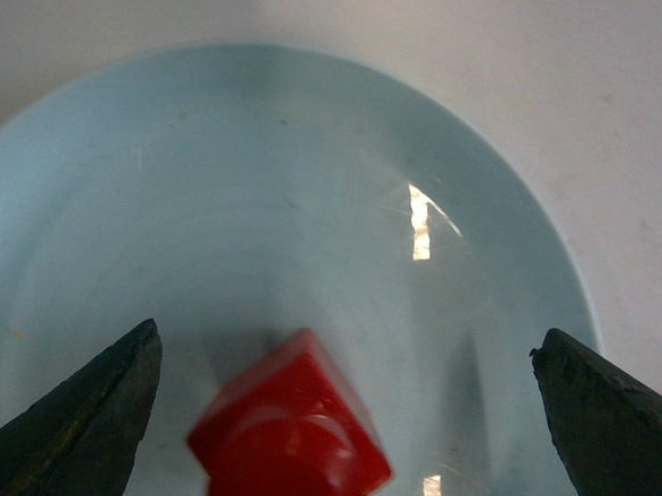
**Does the end effector have to travel left to line up with the pale blue plate at pixel (216,191)?
A: Yes B: No**
A

**Operator question: how far should I jog the arm left/right and up/down to center on the red block at pixel (286,431)? (in cm)**
left by 1.3 cm / down by 0.4 cm

